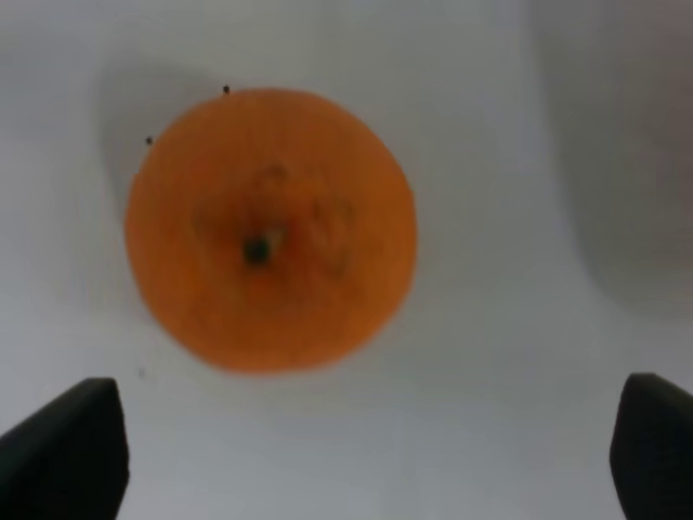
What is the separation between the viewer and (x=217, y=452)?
22.1cm

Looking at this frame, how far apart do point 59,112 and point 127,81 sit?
0.025 m

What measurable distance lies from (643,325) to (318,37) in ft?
0.499

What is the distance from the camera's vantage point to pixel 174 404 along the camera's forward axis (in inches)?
8.68

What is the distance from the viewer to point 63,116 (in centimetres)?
22.4

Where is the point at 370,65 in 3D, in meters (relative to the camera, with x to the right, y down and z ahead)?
(0.009, -0.067, 0.232)

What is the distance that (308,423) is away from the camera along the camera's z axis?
0.732ft

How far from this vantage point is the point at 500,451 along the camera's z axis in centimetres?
22.7

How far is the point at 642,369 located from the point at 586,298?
0.103ft

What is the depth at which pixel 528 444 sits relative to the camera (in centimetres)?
22.8

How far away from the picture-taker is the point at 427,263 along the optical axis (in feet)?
0.751

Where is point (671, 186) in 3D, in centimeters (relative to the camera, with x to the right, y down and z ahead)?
(11.6, -2.5, 23.7)

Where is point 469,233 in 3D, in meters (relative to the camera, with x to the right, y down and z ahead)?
(0.044, -0.008, 0.231)

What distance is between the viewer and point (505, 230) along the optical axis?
232 millimetres

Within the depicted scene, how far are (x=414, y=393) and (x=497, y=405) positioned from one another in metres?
0.029

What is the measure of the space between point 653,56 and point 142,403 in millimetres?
216

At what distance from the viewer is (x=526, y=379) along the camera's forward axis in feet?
0.752

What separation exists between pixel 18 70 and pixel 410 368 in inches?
6.57
